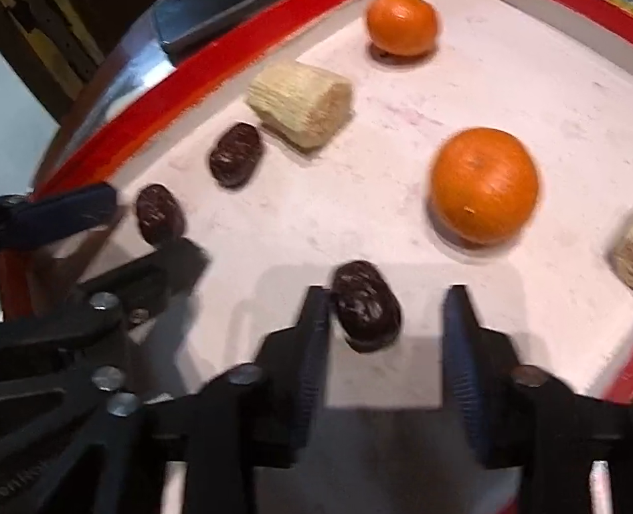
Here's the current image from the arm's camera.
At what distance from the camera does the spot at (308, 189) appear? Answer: 6 inches
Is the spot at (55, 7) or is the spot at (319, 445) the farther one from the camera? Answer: The spot at (55, 7)
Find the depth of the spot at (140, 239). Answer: 7 inches
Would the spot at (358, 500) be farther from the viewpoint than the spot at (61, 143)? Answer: No
